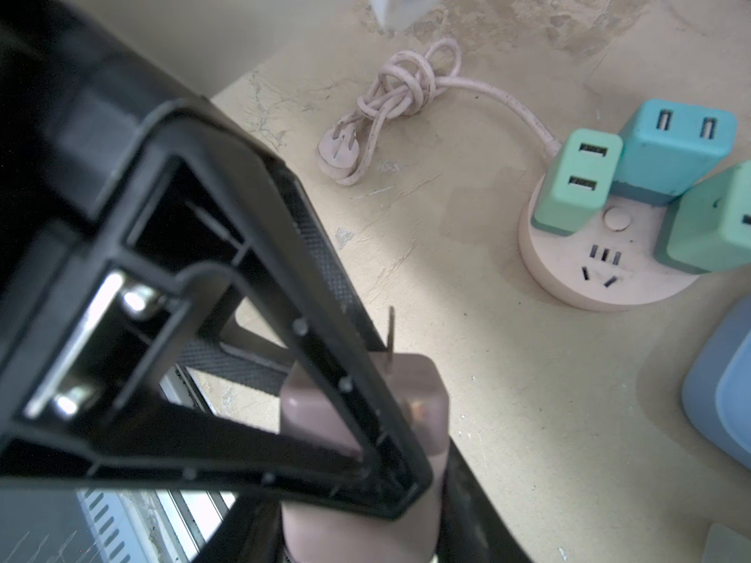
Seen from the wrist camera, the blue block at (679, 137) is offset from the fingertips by 157 mm right.
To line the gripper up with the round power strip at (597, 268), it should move 148 mm right and 5 mm up.
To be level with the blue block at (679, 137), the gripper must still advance 103 mm.
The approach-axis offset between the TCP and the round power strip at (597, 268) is 112 mm.
